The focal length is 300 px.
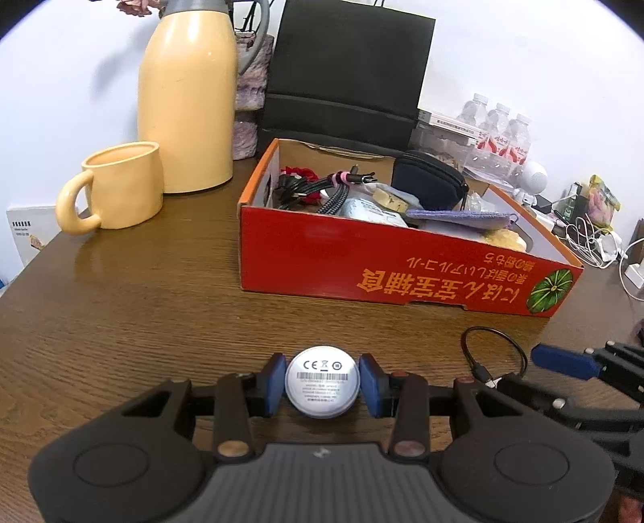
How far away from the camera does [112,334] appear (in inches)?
6.74

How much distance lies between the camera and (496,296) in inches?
9.40

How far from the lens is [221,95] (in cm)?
30.8

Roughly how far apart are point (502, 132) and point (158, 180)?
0.666m

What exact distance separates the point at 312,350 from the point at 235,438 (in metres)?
0.090

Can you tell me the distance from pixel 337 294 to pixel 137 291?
0.162 metres

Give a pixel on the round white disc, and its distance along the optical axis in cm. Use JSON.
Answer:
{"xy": [322, 385], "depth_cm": 14.0}

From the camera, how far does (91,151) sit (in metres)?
0.529

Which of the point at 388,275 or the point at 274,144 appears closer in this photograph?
the point at 388,275

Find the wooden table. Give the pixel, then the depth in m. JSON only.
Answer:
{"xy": [141, 322], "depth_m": 0.186}

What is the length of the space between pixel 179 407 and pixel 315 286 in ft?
0.515

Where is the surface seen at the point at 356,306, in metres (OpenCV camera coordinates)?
(0.027, 0.013, 0.234)

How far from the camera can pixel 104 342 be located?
0.164m

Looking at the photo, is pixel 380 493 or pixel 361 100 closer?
pixel 380 493

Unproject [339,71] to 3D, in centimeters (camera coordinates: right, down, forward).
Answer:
(2.8, -36.5, 40.0)

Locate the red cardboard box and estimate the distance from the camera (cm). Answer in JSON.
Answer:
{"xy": [403, 270], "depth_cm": 21.5}

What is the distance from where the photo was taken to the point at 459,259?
0.210 metres

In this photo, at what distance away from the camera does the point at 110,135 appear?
51.6 centimetres

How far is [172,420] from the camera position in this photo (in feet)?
0.227

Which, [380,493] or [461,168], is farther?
[461,168]
